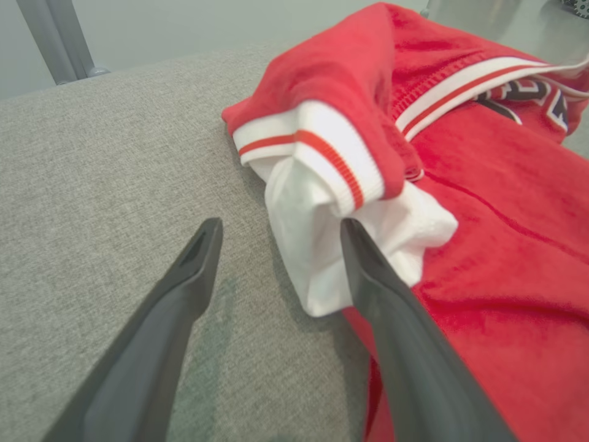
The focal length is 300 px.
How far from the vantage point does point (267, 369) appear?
103 mm

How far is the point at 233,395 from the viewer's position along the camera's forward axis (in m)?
0.095

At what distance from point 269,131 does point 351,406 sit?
0.356ft

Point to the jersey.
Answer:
[494,246]

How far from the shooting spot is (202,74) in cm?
21.9

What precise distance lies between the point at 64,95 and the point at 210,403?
0.191 metres

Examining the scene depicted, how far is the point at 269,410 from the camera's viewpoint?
3.71 inches

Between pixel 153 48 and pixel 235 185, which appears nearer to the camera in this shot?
pixel 235 185

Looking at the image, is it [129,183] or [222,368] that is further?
[129,183]

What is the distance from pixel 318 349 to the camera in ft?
0.370

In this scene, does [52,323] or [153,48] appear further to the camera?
[153,48]

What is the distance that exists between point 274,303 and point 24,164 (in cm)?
13.8

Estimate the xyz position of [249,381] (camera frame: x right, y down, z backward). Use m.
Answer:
(-0.015, 0.052, -0.098)

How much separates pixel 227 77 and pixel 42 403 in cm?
22.0

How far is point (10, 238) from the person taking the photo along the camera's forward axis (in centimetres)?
11.0

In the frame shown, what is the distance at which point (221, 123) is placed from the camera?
0.602ft

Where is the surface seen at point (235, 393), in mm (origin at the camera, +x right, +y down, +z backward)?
(-19, 55, -95)

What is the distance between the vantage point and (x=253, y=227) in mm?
142
